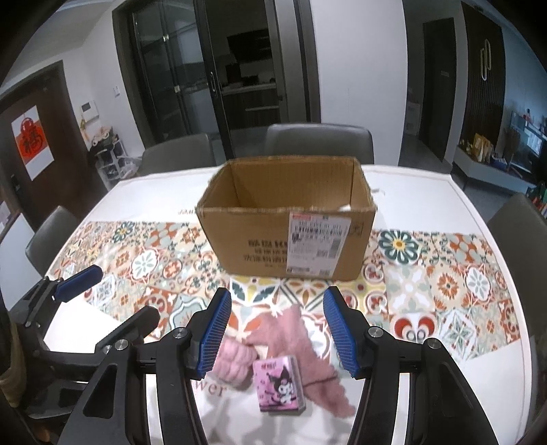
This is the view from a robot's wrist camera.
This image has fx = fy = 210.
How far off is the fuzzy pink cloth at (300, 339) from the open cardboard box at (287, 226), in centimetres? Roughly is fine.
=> I'd say 15 cm.
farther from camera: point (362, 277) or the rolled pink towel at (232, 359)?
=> It would be point (362, 277).
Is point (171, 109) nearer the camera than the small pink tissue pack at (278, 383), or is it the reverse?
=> It's the small pink tissue pack at (278, 383).
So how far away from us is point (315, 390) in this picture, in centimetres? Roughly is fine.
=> Point (315, 390) sits about 21 cm away.
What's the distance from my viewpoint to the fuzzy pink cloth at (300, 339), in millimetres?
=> Roughly 260 mm from the viewpoint.
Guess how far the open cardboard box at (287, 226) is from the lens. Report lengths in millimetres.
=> The open cardboard box at (287, 226) sits about 257 mm away.
